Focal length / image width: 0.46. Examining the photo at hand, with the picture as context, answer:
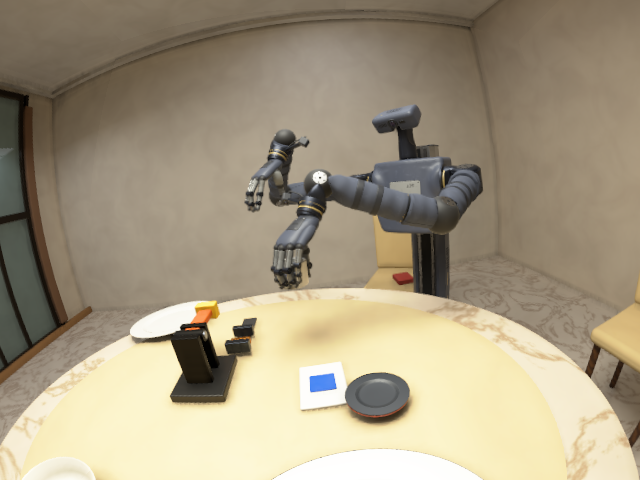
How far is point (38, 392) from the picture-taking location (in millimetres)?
1336

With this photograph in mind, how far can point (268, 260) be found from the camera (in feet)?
10.078

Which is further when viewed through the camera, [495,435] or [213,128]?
[213,128]

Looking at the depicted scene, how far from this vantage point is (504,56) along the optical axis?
2304 millimetres

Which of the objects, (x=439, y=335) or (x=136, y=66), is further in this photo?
(x=136, y=66)

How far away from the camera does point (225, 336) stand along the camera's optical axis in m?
0.752

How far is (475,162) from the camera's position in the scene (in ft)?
9.909

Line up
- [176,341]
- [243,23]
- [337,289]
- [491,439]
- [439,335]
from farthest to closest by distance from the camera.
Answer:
[243,23], [337,289], [439,335], [176,341], [491,439]

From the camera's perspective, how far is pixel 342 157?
2.914 meters

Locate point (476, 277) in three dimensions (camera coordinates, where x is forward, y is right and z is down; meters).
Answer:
(2.755, 1.632, 0.391)

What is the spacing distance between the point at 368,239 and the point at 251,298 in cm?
220.4

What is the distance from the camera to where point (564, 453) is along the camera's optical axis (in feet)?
0.777

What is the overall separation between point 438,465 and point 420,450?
1.90 inches

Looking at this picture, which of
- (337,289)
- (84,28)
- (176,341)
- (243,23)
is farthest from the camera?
(243,23)

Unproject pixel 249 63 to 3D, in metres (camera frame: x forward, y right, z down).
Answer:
(2.637, -0.738, -1.847)

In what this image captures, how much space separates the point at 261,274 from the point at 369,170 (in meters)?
1.583

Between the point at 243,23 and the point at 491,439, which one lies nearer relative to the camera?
the point at 491,439

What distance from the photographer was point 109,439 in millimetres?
354

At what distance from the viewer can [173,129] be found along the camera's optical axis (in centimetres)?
271.2

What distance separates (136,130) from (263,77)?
1525 millimetres

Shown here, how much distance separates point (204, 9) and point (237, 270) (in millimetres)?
2724

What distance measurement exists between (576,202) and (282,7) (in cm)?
333.3

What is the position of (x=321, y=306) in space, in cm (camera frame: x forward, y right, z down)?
(88.1, 0.5, 20.3)
